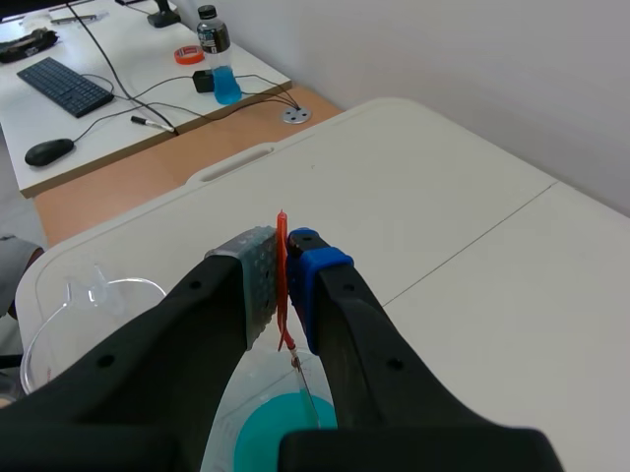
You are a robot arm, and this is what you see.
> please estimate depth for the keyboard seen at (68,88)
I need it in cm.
Somewhere near 106.7 cm.
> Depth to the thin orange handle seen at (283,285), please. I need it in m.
Its depth is about 0.125 m.
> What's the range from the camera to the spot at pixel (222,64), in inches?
36.7 in from the camera.
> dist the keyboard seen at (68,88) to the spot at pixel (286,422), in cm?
Looks like 118.6 cm.
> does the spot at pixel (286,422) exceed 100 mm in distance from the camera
yep
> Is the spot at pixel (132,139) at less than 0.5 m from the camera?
nope
